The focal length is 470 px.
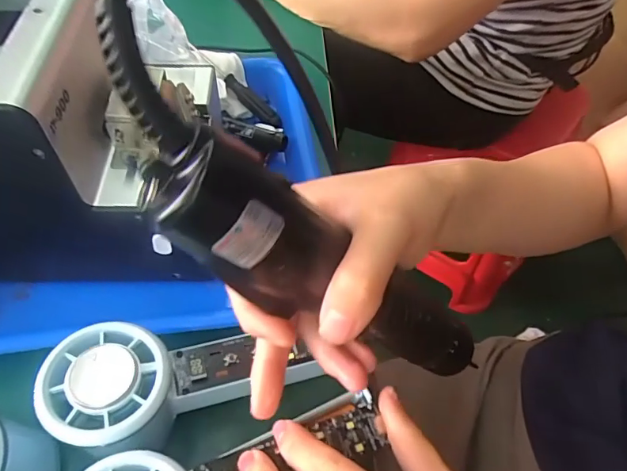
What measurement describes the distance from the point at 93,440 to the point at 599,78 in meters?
1.153

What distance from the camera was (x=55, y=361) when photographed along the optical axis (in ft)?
0.722

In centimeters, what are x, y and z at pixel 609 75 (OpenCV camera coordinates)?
(63.3, -34.1, 100.5)

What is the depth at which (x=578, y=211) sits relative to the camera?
32.2cm

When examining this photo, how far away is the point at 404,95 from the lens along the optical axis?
0.686 meters

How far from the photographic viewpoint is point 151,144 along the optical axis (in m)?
0.267

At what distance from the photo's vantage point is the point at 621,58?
38.27 inches

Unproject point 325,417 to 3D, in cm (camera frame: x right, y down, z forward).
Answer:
(0.6, 9.1, 23.5)

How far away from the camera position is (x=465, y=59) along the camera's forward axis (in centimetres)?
66.2

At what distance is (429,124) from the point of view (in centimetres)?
74.2

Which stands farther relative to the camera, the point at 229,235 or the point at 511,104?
the point at 511,104

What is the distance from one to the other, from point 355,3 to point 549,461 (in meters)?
0.421

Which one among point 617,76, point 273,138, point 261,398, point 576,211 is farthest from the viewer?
point 617,76

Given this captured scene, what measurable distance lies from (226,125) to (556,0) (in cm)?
45.6

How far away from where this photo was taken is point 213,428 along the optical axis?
0.863 feet

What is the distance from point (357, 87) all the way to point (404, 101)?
75 millimetres

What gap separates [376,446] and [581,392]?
0.581 feet

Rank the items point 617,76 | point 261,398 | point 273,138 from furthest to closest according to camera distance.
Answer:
point 617,76 > point 273,138 > point 261,398

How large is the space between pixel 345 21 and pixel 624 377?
1.288 ft

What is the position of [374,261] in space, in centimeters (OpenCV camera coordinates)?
(2.2, 0.9, 16.9)

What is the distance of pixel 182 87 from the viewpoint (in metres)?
0.286

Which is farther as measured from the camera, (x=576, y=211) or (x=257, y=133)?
(x=257, y=133)

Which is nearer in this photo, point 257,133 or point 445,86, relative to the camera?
point 257,133
